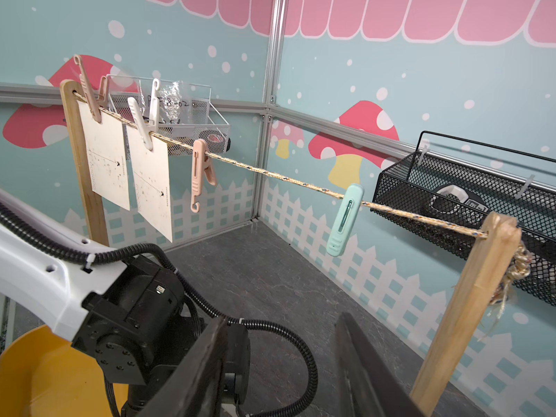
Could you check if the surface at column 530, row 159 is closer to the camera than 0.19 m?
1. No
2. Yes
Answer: 1. No
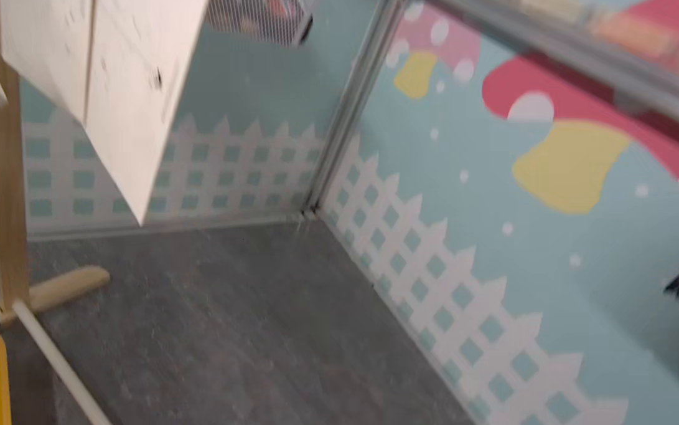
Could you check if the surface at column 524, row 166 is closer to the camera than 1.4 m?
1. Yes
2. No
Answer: 1. Yes
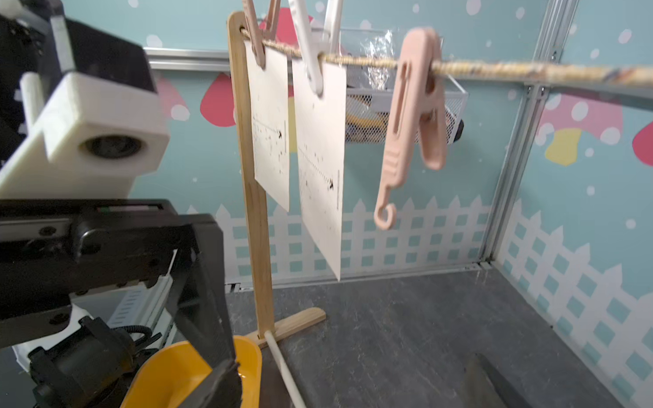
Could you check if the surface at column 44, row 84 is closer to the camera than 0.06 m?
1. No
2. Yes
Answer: 1. No
